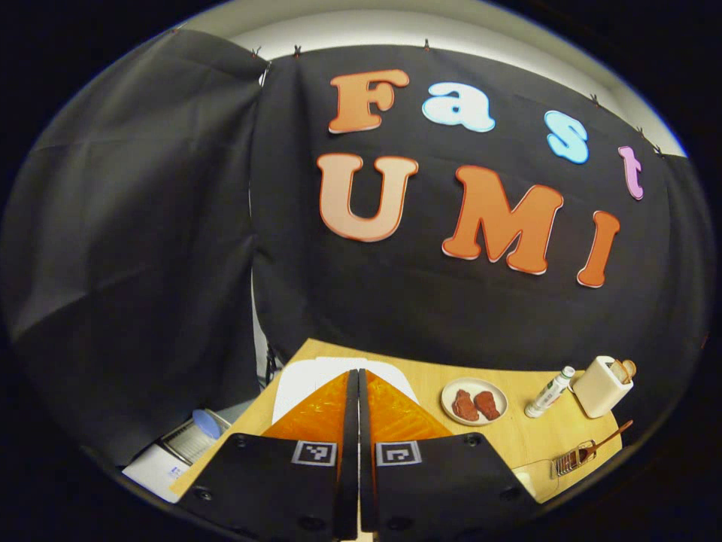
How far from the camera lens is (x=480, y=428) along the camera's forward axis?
0.411 meters

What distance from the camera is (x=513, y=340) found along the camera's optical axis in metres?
0.669

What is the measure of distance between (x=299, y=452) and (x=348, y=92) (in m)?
0.982

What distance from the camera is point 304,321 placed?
39.63 inches

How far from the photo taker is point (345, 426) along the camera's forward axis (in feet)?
0.278

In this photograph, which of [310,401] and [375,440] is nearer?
[375,440]

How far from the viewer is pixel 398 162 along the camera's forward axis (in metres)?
0.660

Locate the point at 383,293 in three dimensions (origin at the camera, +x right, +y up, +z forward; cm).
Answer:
(7.7, -8.7, 79.3)

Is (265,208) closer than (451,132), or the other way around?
(451,132)

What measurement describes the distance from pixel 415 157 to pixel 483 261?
0.410m

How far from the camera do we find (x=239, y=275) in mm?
877

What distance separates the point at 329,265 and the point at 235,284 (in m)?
0.395

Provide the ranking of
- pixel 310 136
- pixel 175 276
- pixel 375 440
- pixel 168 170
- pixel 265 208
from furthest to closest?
pixel 265 208 > pixel 310 136 > pixel 175 276 > pixel 168 170 > pixel 375 440

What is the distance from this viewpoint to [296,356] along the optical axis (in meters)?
0.712

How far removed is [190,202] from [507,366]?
1226 mm

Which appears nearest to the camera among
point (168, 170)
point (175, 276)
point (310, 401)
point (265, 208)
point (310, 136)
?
point (310, 401)

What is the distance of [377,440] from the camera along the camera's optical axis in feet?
0.241

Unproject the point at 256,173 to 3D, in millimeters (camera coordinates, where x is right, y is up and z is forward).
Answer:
(-407, 435, 807)

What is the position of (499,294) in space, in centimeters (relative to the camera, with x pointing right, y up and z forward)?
(43.4, -8.2, 65.9)

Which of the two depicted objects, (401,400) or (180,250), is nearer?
(401,400)

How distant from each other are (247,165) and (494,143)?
875mm

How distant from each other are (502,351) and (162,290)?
3.620ft

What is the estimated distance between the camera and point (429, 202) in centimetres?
66.7
